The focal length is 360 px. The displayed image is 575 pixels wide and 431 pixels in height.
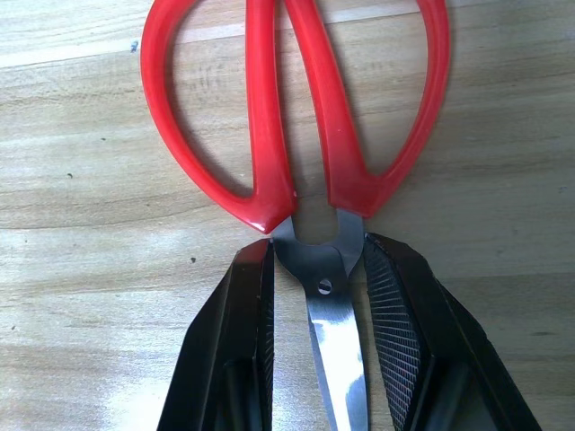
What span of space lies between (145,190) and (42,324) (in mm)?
57

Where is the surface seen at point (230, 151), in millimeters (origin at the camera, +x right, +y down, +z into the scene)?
(-17, -21, 111)

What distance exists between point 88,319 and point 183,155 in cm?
6.2

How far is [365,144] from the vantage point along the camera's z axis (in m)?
0.107

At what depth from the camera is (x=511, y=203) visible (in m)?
0.101

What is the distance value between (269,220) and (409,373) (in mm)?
58

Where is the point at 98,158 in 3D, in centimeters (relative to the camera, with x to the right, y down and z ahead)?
(-6.3, -2.0, 11.9)

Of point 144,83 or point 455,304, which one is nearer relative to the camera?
point 455,304

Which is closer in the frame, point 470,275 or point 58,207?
point 470,275

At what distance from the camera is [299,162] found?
108mm

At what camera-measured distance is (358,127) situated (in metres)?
0.108

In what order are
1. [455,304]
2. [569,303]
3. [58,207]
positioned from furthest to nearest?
[58,207] > [569,303] > [455,304]

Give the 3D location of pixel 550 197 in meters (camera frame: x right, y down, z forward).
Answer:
(0.076, -0.006, 0.100)

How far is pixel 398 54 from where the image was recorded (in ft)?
0.359

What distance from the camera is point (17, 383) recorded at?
0.117m

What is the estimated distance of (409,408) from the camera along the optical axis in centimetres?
6.6

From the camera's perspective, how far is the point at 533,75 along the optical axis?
0.103 m

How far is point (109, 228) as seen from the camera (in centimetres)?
11.6

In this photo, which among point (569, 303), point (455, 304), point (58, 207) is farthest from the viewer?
point (58, 207)

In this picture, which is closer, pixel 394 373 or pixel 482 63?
pixel 394 373

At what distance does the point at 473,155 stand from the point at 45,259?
14.1 centimetres

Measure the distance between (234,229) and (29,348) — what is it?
81 mm

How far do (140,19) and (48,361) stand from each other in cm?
12.0
